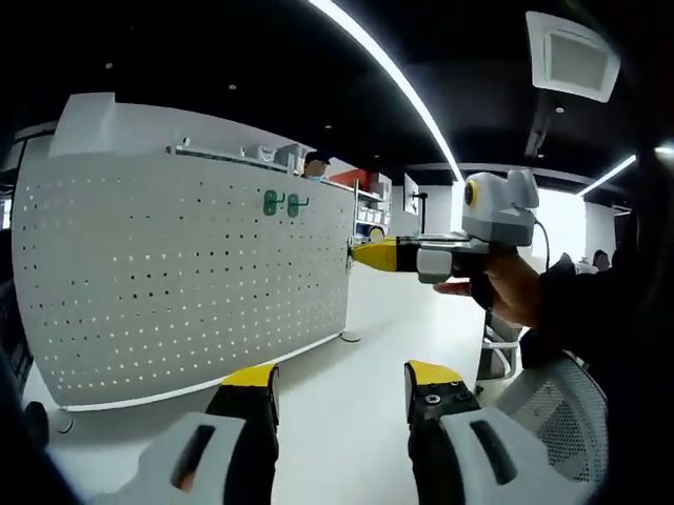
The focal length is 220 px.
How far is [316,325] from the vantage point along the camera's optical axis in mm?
501

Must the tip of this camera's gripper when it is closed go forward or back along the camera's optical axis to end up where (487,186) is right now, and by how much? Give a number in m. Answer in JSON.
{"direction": "forward", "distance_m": 0.030}

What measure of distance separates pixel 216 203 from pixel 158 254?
11.4 cm

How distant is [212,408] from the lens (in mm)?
61

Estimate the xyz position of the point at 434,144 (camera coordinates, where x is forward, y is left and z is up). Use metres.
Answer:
(3.593, -1.827, 2.238)

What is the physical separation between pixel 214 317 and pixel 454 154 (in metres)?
4.97

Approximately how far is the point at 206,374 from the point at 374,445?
286 millimetres

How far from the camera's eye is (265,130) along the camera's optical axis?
9.250ft

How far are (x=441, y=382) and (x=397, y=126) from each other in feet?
13.02

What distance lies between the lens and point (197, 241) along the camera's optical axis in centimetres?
27.4

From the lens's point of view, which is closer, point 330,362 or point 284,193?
point 284,193

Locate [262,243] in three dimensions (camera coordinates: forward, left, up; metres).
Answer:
(0.363, 0.130, 0.030)

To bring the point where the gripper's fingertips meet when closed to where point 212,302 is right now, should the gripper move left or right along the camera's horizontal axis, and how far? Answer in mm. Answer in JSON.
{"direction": "left", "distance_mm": 194}

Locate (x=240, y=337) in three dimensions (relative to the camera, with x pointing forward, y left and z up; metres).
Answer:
(0.346, 0.172, -0.133)

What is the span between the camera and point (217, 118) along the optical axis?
2.18 metres

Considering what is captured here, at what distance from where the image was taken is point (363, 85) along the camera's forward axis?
2.16 meters

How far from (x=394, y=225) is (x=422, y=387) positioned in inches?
230.51

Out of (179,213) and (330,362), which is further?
(330,362)

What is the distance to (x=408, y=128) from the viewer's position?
3.21 m

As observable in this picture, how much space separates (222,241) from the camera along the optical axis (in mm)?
306

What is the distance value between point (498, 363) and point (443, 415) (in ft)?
4.08

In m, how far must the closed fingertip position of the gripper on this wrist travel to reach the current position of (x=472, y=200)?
0.17

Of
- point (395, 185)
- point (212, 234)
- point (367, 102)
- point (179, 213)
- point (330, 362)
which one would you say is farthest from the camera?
point (395, 185)

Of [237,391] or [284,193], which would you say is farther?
[284,193]

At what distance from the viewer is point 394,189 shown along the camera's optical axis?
18.891 ft

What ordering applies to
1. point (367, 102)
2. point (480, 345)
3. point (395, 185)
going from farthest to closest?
point (395, 185) > point (367, 102) > point (480, 345)

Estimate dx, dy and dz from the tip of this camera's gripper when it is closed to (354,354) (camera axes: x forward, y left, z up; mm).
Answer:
(353, -37, -161)
